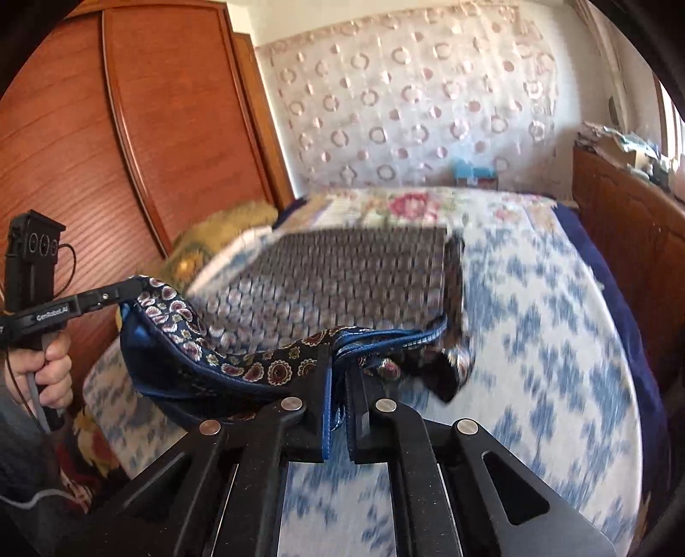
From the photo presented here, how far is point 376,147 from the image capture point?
5.932ft

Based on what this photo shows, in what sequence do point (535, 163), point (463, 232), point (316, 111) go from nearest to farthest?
1. point (463, 232)
2. point (535, 163)
3. point (316, 111)

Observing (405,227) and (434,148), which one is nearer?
(405,227)

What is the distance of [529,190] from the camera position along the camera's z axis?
4.795 feet

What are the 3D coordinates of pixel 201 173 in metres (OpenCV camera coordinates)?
(-0.560, -0.458, 0.926)

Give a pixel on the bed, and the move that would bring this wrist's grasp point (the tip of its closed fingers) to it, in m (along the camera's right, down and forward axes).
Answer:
(535, 321), offset (0.187, -0.001, 0.065)

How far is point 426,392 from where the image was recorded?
17.6 cm

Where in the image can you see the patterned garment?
[180, 343]

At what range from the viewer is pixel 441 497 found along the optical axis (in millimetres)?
39

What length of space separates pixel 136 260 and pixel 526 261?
1.061 metres

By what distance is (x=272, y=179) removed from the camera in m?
1.321

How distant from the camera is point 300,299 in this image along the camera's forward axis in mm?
288

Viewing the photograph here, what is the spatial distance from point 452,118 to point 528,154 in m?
0.604

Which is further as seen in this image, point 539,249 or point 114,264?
point 114,264

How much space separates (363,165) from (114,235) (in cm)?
179.2

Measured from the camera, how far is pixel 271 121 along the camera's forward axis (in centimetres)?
190.3

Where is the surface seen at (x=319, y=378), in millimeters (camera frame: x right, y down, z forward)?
(-6, 34, 90)

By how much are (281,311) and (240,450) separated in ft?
0.722

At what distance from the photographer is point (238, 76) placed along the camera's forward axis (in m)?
0.955
